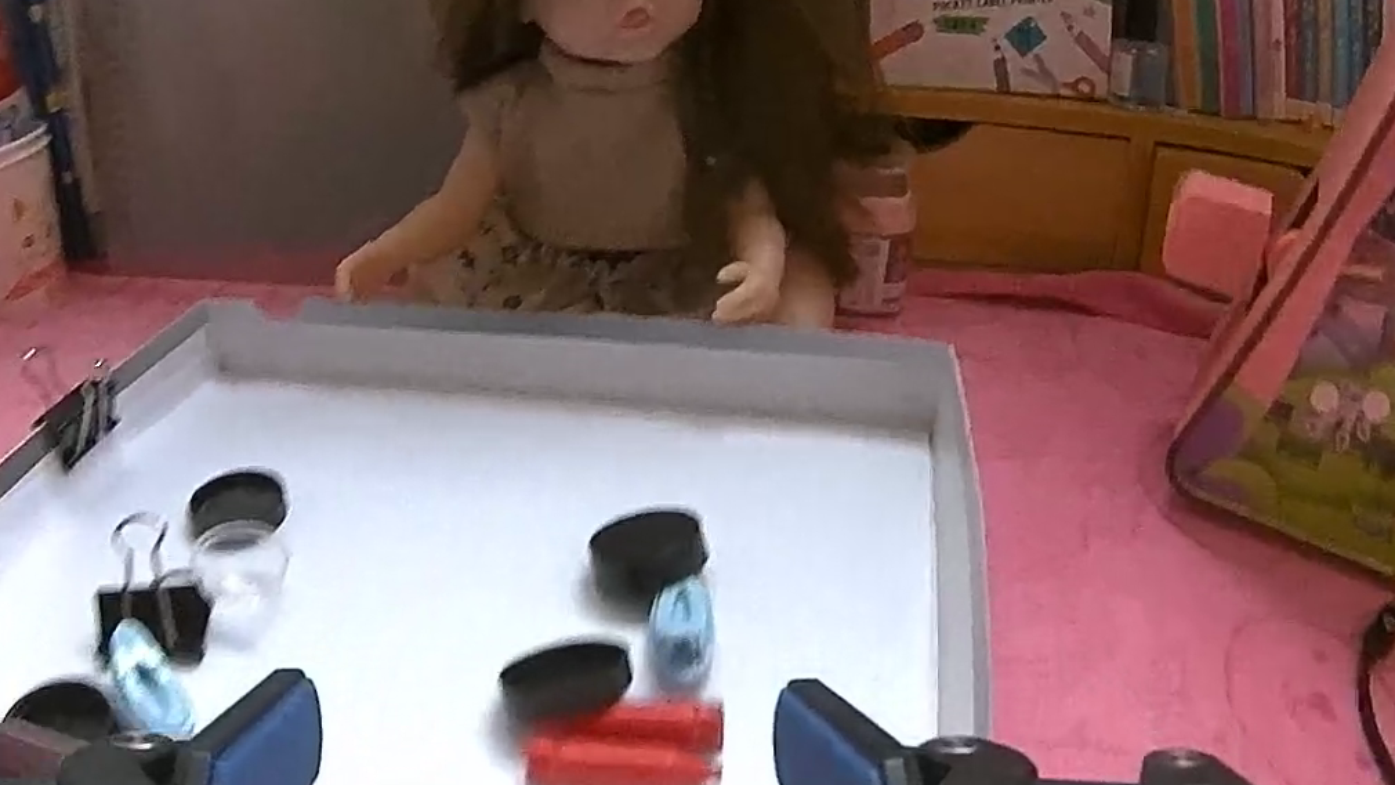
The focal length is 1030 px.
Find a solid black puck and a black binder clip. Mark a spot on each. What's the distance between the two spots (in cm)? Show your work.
Solid black puck: at (565, 682), depth ≈ 24.8 cm
Black binder clip: at (166, 607), depth ≈ 27.6 cm
Gap in the image plane ≈ 11.4 cm
Depth gap = 27.6 - 24.8 = 2.8 cm
Straight-line distance = sqrt(gap in the image plane^2 + depth gap^2) = sqrt(11.4^2 + 2.8^2) = 11.7 cm
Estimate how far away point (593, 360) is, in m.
0.376
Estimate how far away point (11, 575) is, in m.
0.307
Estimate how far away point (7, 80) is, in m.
0.462
